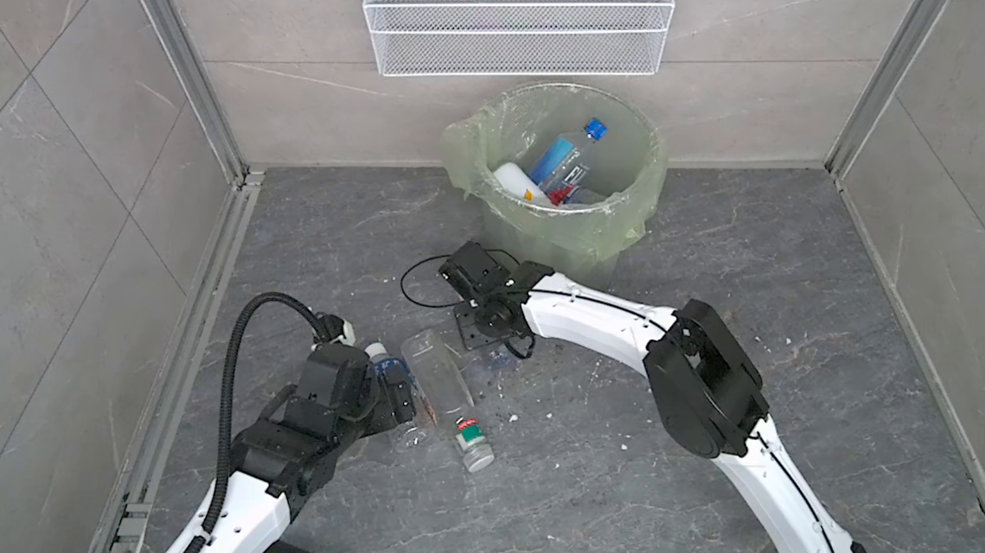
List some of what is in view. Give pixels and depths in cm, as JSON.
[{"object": "white wire mesh shelf", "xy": [421, 26], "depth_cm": 95.2}]
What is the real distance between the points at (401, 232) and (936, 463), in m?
0.887
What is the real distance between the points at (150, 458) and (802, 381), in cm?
96.1
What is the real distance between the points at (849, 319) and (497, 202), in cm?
63.4
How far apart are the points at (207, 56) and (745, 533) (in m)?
1.106
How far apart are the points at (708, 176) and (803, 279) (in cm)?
25.8
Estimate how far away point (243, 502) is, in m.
0.524
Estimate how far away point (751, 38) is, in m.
1.046
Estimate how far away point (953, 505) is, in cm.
83.8
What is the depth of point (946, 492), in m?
0.849
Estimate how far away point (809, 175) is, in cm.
123.2
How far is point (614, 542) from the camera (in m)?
0.809
